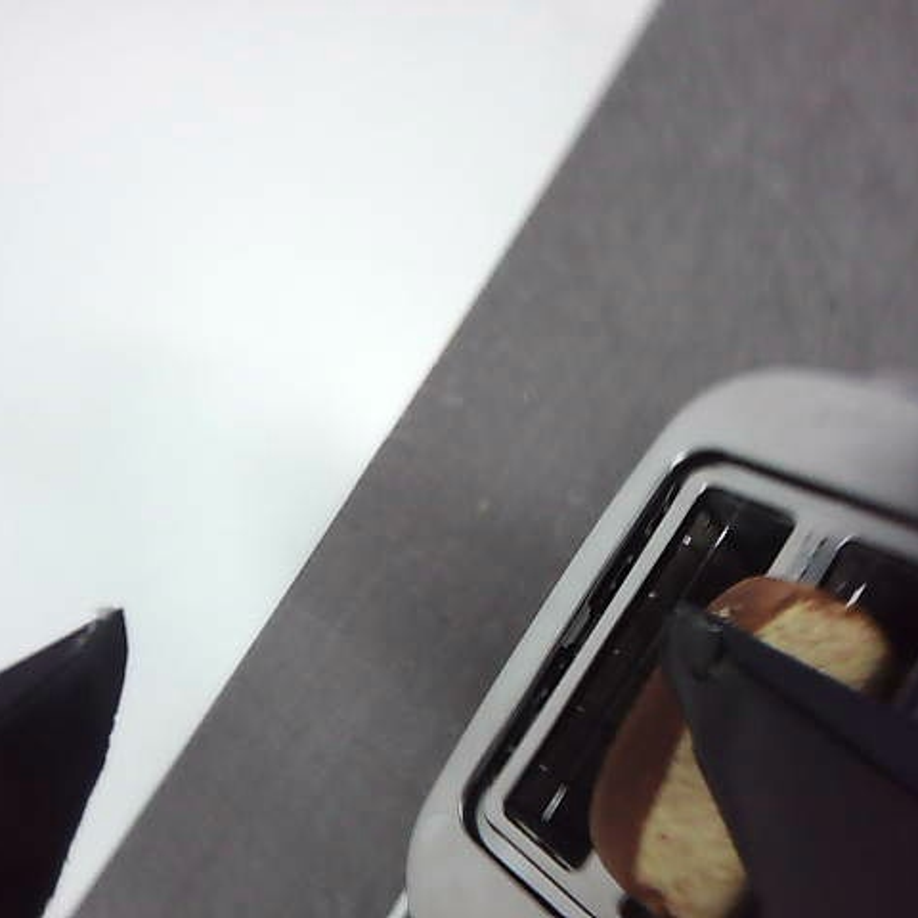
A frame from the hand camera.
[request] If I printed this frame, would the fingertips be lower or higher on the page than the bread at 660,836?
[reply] Higher
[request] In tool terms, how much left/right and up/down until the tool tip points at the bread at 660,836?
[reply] Right by 7.2 centimeters and down by 11.2 centimeters
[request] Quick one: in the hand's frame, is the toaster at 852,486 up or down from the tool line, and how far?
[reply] Down by 3.8 centimeters
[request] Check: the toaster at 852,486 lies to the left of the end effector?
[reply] No
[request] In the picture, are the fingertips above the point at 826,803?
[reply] Yes
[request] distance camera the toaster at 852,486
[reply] 29.1 centimeters
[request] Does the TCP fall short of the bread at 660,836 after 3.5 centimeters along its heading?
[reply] Yes
